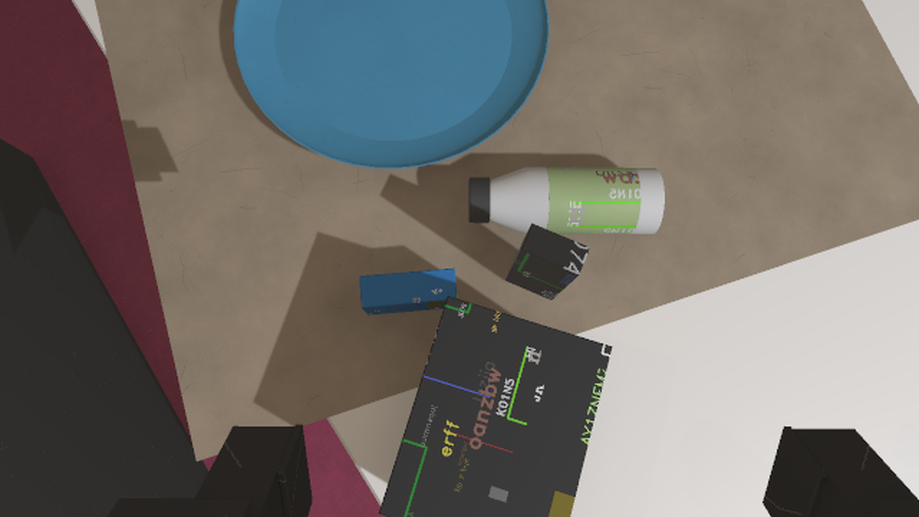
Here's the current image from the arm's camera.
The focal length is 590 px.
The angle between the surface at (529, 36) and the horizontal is 22 deg.
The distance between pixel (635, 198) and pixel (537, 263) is 9 cm.
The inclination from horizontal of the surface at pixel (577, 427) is 0 deg.
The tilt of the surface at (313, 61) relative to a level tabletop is 0 deg.
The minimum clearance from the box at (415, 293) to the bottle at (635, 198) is 4 cm.
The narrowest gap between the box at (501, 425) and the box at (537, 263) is 3 cm.
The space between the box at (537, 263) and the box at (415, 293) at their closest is 3 cm.
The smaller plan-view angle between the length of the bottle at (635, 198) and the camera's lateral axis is 0 deg.
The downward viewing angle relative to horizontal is 77 deg.
